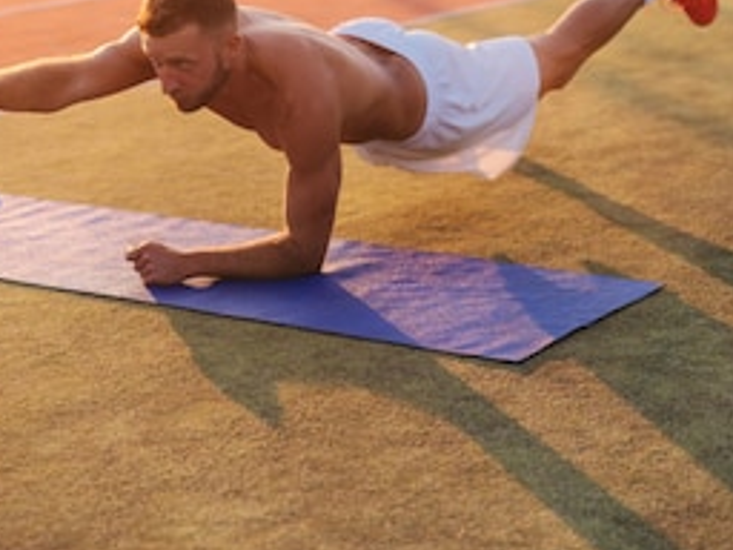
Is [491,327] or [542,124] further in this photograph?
[542,124]

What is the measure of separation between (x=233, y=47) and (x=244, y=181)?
1.41m

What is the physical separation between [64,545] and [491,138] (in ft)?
7.55

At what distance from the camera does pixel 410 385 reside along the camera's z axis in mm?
4436

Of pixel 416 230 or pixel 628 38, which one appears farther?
pixel 628 38

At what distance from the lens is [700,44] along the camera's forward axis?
7890mm

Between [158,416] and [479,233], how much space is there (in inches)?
59.2

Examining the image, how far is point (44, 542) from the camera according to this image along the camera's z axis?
12.2ft

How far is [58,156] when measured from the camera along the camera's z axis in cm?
654

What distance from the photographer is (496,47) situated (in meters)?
5.82

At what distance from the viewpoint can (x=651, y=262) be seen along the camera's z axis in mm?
5262

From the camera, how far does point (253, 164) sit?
6.35 m

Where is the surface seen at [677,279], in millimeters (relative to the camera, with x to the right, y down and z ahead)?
(694, 9, 5124)

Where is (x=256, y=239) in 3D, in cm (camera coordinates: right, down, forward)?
(-26, -8, 530)

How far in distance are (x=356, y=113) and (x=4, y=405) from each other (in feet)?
4.03

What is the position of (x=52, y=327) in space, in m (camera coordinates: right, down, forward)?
(-0.67, 0.11, 4.85)

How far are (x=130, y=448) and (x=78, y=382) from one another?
410mm

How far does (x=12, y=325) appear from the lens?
4889 millimetres

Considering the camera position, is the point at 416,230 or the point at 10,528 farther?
the point at 416,230

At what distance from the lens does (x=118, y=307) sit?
4.99 m

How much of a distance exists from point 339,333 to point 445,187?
144cm

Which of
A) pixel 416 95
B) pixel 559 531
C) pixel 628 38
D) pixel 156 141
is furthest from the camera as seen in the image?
pixel 628 38

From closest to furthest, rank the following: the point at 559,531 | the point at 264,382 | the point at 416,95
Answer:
1. the point at 559,531
2. the point at 264,382
3. the point at 416,95
